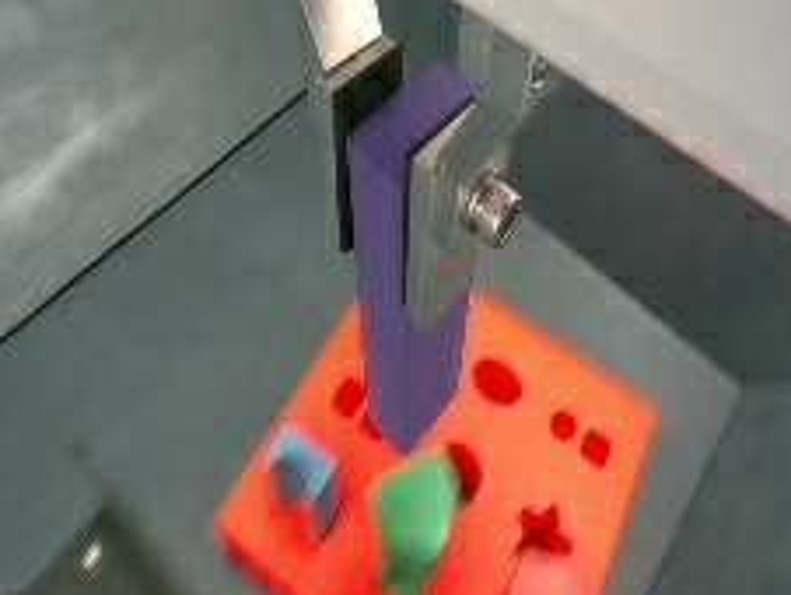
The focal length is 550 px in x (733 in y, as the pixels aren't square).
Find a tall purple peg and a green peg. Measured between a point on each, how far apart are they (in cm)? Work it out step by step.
Tall purple peg: pixel (400, 299), depth ≈ 16.4 cm
Green peg: pixel (411, 526), depth ≈ 25.7 cm
Difference in the image plane ≈ 7.3 cm
Depth difference = 25.7 − 16.4 = 9.3 cm
Distance = √(difference in the image plane² + depth difference²) = √(7.3² + 9.3²) = 11.8 cm
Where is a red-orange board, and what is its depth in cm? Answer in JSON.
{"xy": [579, 491], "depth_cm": 37.6}
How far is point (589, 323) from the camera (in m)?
0.498
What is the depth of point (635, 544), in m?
0.411
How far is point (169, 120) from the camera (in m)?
0.542
